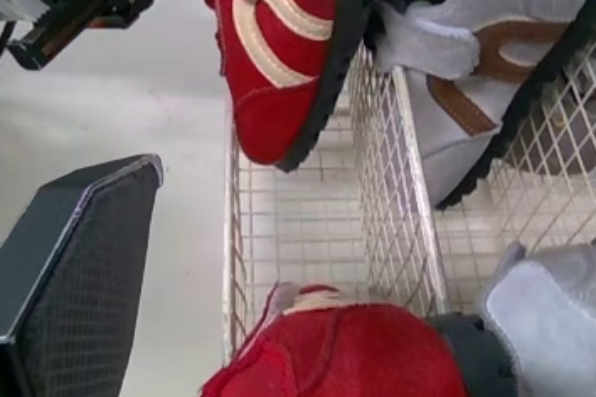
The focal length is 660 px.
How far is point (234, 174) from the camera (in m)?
0.255
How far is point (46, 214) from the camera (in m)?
0.073
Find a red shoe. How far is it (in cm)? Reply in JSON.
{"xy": [334, 384], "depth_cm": 14.0}
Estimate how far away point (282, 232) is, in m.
0.335
